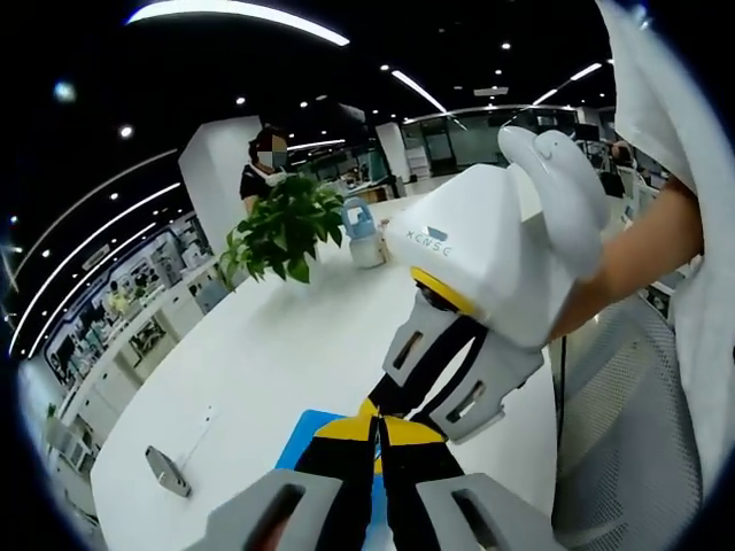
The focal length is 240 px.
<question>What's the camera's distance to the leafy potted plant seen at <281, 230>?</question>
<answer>approximately 53.3 cm</answer>
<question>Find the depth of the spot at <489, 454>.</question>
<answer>approximately 21.4 cm</answer>
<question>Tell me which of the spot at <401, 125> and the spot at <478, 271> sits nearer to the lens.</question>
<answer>the spot at <478, 271></answer>
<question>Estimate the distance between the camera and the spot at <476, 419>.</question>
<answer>approximately 10.6 cm</answer>
